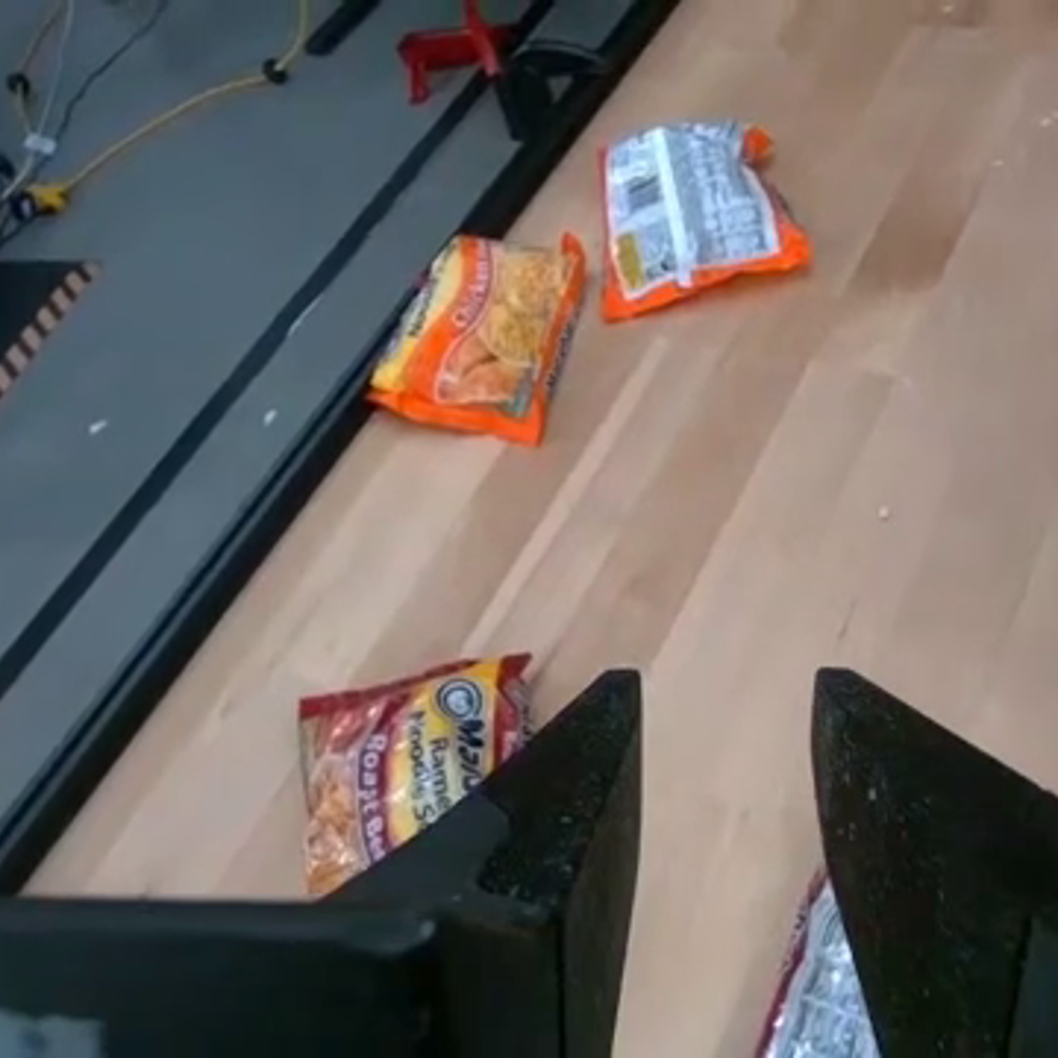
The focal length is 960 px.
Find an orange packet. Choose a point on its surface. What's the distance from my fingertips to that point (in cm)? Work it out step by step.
Where the fingertips would meet: at (723, 704), depth: about 11.0 cm
Orange packet: at (465, 371), depth: about 53.4 cm
Forward = object depth - fingertip depth = 53.4 - 11.0 = 42.4 cm
Right of the fingertips: about -10.5 cm
Down from the fingertips: about -11.2 cm
Distance = sqrt(forward^2 + right^2 + down^2) = sqrt(42.4^2 + (-10.5)^2 + (-11.2)^2) = 45.1 cm
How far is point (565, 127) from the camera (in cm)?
67.5
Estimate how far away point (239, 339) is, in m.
2.063
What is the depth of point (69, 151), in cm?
274.7
